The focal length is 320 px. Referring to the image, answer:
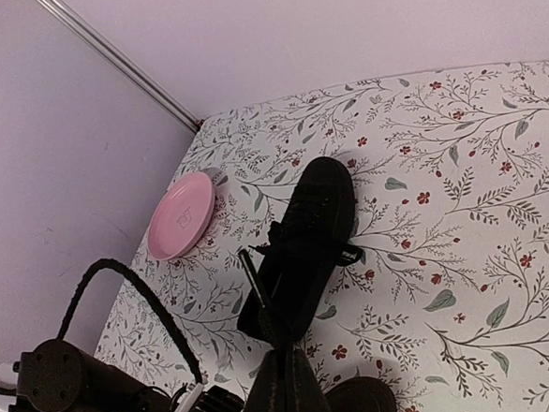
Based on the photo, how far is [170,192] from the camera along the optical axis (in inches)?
26.90

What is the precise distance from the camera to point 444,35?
0.366 metres

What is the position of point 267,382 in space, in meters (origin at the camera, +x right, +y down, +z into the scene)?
(-0.002, 0.045, 0.073)

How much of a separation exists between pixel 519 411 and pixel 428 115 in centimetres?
37.5

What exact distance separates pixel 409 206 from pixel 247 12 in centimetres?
40.2

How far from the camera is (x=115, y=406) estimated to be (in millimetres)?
190

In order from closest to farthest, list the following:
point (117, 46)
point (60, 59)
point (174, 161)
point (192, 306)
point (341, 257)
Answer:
point (341, 257) → point (192, 306) → point (60, 59) → point (117, 46) → point (174, 161)

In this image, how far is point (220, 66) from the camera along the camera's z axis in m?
0.630

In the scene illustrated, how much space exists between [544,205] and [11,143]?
3.002 feet

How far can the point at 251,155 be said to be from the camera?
0.606 m

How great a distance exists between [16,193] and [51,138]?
0.496 ft

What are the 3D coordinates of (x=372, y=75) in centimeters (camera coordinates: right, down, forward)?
(16.8, -22.4, 50.0)

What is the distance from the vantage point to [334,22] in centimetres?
43.0

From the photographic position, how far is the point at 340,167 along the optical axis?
40.4 cm

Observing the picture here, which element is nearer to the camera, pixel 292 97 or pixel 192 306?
pixel 192 306

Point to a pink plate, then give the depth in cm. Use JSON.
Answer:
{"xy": [179, 217], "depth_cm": 64.5}

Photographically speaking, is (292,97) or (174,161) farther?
(174,161)

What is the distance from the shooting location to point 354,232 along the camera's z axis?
0.385m
